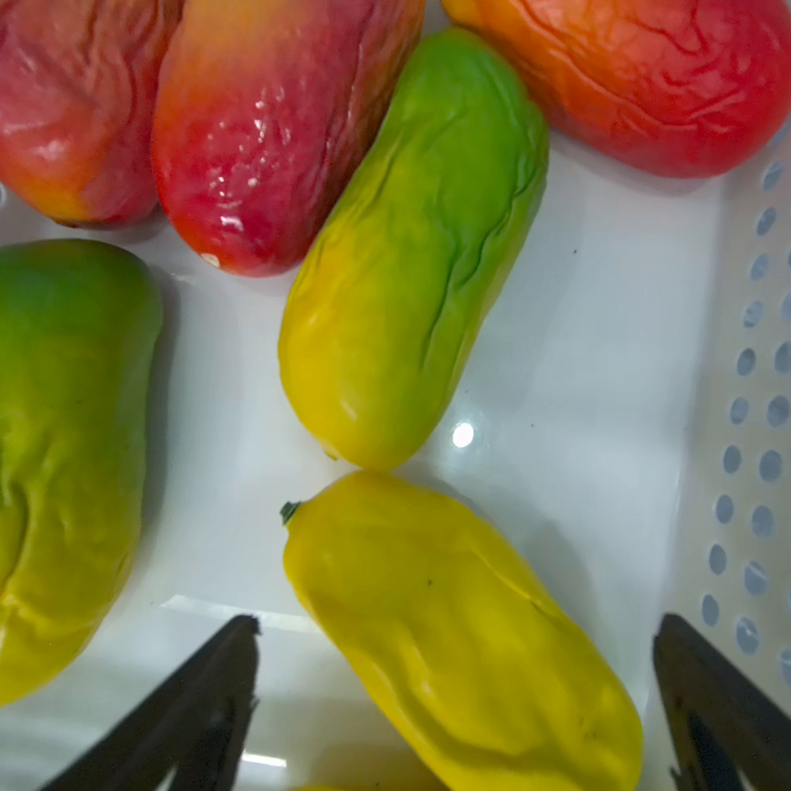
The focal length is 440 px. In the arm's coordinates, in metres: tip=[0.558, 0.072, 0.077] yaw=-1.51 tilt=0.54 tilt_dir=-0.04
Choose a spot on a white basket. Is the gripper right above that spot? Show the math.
White basket: at (775, 496)
Spot straight below the gripper: (455, 598)
Error right in the image ≈ 0.087 m
Error up in the image ≈ 0.025 m
Image right, in the arm's axes = (cos(yaw), sin(yaw)) = (cos(-1.51), sin(-1.51)) = (0.061, -0.998)
Image up, in the arm's axes = (-sin(yaw), cos(yaw)) = (0.998, 0.061)
Move = error right * image right + error up * image up = 0.087 * (0.061, -0.998) + 0.025 * (0.998, 0.061) = (0.030, -0.085) m
Goal = tip + move = (0.558, 0.072) + (0.030, -0.085) = (0.588, -0.013) m
Distance to move = sqrt(0.030^2 + (-0.085)^2) = 0.090 m
Lined up (within 0.02 m)? 0.090 >= 0.02, so no
